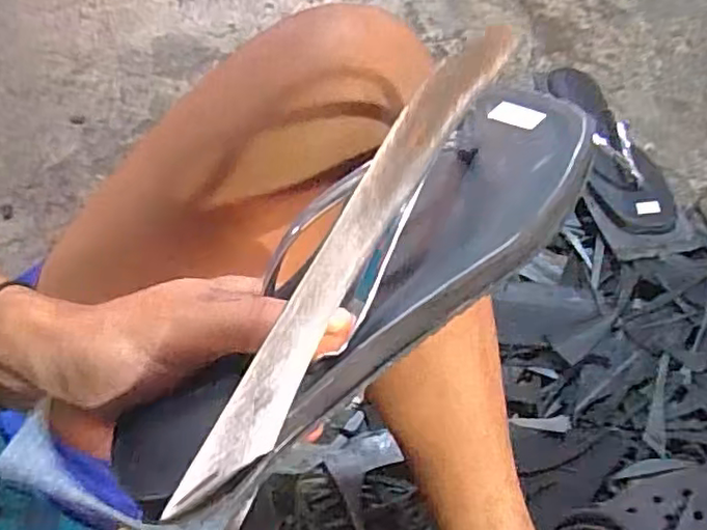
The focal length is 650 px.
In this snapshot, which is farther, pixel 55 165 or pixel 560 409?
pixel 55 165

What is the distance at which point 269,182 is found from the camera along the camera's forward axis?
0.306 metres

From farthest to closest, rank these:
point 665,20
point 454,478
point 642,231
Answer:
point 665,20 → point 642,231 → point 454,478

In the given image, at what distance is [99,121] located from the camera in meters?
0.738

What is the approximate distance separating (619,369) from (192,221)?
0.450 meters

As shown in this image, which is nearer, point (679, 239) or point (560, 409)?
point (560, 409)

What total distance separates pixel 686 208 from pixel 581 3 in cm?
34.4

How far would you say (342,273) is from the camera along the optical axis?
20.8cm

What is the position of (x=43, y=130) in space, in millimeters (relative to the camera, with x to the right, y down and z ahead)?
(-346, -150, 725)

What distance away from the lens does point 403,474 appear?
1.798 feet

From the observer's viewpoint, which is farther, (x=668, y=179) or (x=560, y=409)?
(x=668, y=179)

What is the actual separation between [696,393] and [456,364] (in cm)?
35.0

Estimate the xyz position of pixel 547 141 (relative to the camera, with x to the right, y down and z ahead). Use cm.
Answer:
(8.3, -5.3, 27.6)

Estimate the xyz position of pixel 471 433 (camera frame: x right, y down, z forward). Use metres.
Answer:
(0.070, 0.100, 0.384)

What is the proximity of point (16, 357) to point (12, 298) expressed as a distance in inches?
1.08

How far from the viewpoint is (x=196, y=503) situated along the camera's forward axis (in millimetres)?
201

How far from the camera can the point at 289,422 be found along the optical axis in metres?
0.218

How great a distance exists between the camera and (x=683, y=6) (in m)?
0.861

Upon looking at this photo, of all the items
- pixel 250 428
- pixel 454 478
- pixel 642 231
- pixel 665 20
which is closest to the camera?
pixel 250 428

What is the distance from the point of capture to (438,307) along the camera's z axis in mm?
235

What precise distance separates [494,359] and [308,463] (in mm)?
243

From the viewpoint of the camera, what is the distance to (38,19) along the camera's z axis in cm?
80.6

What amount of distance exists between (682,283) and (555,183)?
18.55 inches
